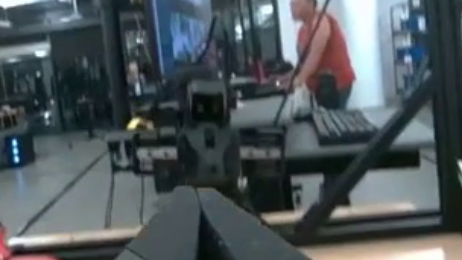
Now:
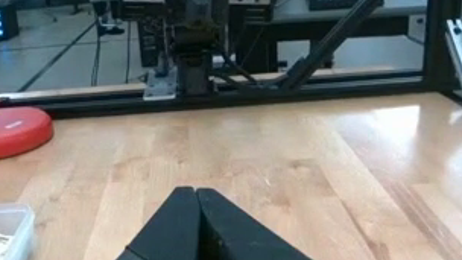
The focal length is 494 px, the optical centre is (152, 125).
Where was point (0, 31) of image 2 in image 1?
[17, 158]
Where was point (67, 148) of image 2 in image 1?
out of view
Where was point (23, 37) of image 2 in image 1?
[39, 163]
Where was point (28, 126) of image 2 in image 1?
out of view
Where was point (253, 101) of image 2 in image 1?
hidden
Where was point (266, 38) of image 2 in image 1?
[279, 174]
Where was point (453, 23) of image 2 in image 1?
out of view
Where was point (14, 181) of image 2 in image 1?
out of view
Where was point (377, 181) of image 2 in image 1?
out of view
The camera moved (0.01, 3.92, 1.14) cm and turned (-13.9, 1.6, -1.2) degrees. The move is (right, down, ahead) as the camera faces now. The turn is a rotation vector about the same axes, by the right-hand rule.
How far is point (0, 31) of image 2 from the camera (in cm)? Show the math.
In image 1: (17, 158)
Lens distortion: small
Without the rotation = (17, 158) rotated by (13.9, -1.6, 1.2) degrees = (1, 34)
Disparity in y = 34 - 31 = 3 px, too small to triangulate
Estimated depth: about 514.2 cm
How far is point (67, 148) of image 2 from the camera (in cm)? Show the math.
In image 1: out of view, so can't triangulate
Estimated depth: about 67.1 cm
